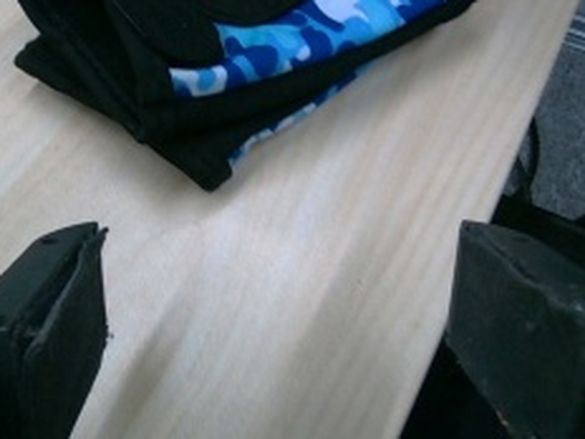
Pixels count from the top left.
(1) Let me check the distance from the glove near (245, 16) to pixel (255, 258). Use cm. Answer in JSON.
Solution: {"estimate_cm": 6}
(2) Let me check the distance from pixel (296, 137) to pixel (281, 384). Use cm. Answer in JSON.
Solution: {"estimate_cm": 7}
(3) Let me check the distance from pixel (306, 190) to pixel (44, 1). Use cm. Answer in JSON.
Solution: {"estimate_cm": 8}
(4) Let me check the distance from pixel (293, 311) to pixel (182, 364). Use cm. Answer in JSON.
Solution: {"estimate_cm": 3}
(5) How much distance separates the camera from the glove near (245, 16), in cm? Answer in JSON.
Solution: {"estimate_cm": 14}
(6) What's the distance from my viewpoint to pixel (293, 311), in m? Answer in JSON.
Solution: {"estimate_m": 0.13}
